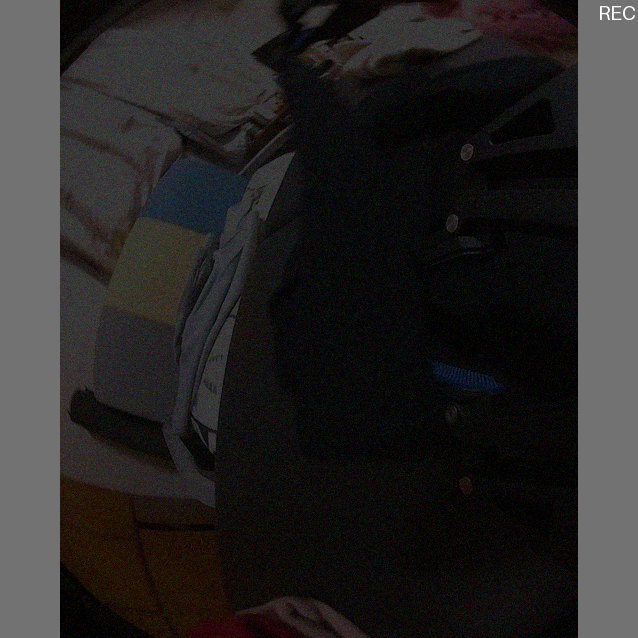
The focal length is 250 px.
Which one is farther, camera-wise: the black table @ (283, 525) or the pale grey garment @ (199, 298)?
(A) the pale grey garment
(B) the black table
A
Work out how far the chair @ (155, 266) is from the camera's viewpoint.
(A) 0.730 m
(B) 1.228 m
A
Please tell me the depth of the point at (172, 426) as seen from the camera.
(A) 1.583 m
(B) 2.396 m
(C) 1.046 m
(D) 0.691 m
D
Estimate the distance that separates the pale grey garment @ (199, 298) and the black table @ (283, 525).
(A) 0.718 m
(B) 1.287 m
A
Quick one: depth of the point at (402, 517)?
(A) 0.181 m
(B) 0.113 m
B
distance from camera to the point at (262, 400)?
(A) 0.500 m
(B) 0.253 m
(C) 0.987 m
B
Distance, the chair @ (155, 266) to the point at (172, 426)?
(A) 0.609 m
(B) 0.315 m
A
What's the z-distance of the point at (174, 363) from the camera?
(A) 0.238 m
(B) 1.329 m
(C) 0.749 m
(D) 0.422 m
C
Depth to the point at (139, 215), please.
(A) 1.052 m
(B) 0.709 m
B
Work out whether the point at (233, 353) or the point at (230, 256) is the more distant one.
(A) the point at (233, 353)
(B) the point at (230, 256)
B
